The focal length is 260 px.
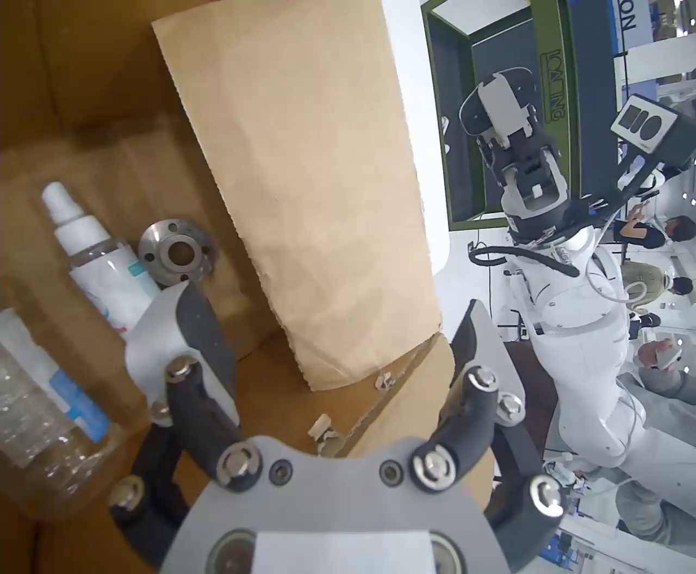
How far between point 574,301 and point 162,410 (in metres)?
0.391

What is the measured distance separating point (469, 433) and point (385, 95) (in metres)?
0.177

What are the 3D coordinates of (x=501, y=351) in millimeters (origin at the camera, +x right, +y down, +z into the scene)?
(59, 22, 93)

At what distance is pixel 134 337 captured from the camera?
8.4 centimetres

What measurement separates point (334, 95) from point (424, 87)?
0.429 meters

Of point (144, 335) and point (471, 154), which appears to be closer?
point (144, 335)

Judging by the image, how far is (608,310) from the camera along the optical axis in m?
0.281

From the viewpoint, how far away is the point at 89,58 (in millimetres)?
107

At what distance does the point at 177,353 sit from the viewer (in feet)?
0.274

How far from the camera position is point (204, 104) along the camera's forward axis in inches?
4.83

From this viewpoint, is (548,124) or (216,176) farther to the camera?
(548,124)

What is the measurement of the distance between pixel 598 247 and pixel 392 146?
0.961ft

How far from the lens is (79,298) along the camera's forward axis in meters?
0.178

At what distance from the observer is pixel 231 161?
13.4 cm

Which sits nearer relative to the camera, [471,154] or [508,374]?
[508,374]

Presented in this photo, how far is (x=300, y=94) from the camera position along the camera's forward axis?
0.443 feet

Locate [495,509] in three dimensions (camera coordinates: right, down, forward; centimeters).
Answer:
(4.1, 5.7, 6.3)

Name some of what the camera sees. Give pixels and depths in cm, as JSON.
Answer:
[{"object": "spray bottle", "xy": [105, 270], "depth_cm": 16.1}]
